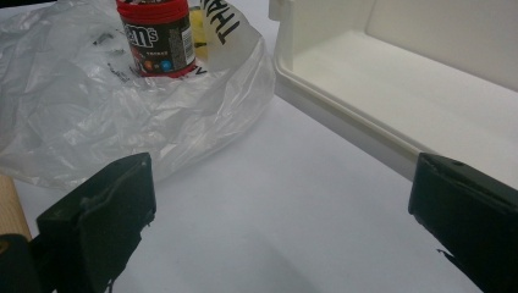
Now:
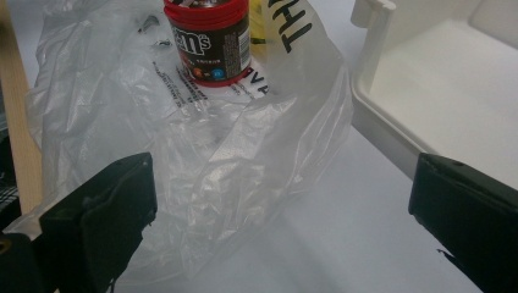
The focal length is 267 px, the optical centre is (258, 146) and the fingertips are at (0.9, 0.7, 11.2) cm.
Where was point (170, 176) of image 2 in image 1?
[123, 124]
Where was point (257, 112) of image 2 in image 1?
[197, 79]
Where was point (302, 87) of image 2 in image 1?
[233, 63]
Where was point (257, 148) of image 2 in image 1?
[197, 100]
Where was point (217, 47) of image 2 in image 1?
[163, 39]
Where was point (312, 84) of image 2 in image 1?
[240, 60]
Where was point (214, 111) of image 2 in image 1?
[162, 85]
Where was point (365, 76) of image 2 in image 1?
[284, 55]
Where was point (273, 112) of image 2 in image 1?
[210, 79]
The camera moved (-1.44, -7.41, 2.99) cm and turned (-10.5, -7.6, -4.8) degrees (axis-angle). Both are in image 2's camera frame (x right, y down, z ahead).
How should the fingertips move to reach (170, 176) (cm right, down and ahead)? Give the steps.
Match in image 1: (123, 124)
Lens distortion: small
Corrected for the turn = (123, 124) rotated by (10.5, 7.6, 4.8) degrees = (165, 66)
Shift in y = 66 - 176 = -110 px
Pixels from centre = 66 - 146 = -80 px
Depth = (focal length * move down - pixels from centre * move ahead) / shift = (267 * (-7.41) - (-80) * 2.99) / (-110) = (-1978.47 - (-239.2)) / (-110) = -1739.27 / (-110) = 15.8 cm
Right of the camera = (x - centre x) * depth / focal length = (170 - 258) * 15.8 / 267 = -5.2 cm
Down from the camera = (y - centre y) * depth / focal length = (176 - 146) * 15.8 / 267 = 1.8 cm
Offset = (right, down, depth) - fingertips = (-5.2, 1.8, 15.8) - (0.9, 0.7, 11.2) = (-6.1, 1.1, 4.6) cm
Would closing now pinch that exact spot? no
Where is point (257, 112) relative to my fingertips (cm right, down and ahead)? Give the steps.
Match in image 1: (197, 79)
Lens distortion: small
Corrected for the turn = (197, 79) rotated by (10.5, 7.6, 4.8) degrees = (239, 22)
Shift in y = 22 - 112 = -90 px
Pixels from centre = 22 - 146 = -124 px
Depth = (focal length * move down - pixels from centre * move ahead) / shift = (267 * (-7.41) - (-124) * 2.99) / (-90) = (-1978.47 - (-370.76)) / (-90) = -1607.71 / (-90) = 17.9 cm
Right of the camera = (x - centre x) * depth / focal length = (257 - 258) * 17.9 / 267 = -0.1 cm
Down from the camera = (y - centre y) * depth / focal length = (112 - 146) * 17.9 / 267 = -2.3 cm
Offset = (right, down, depth) - fingertips = (-0.1, -2.3, 17.9) - (0.9, 0.7, 11.2) = (-1.0, -3.0, 6.7) cm
Would closing now pinch that exact spot? no
